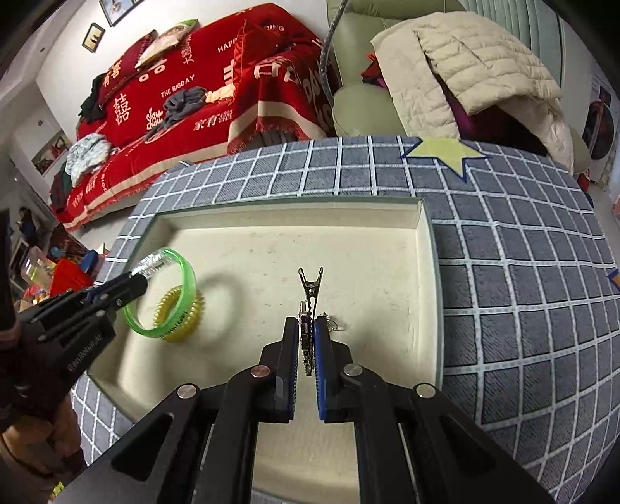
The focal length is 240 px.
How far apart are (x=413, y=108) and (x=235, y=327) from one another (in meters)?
0.522

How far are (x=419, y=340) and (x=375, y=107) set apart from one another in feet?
1.735

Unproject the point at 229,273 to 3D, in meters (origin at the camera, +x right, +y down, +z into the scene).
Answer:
(-0.066, 0.007, 0.208)

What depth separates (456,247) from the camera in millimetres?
170

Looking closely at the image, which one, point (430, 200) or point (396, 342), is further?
point (430, 200)

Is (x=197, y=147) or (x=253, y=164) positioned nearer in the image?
(x=253, y=164)

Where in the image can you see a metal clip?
[310, 283]

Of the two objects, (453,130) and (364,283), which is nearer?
(364,283)

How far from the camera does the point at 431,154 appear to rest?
0.238 meters

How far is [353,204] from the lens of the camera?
0.184 metres

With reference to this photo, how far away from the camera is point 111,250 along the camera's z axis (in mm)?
294

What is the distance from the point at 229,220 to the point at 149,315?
0.131 m

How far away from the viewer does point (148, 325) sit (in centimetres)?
19.9

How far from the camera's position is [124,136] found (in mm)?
1302

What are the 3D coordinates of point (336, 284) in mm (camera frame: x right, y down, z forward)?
(25, 15, 179)

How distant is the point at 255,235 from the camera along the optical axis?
22.5cm

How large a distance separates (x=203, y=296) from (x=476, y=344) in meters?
0.225

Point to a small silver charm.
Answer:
(334, 324)

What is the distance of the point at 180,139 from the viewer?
85.2 centimetres
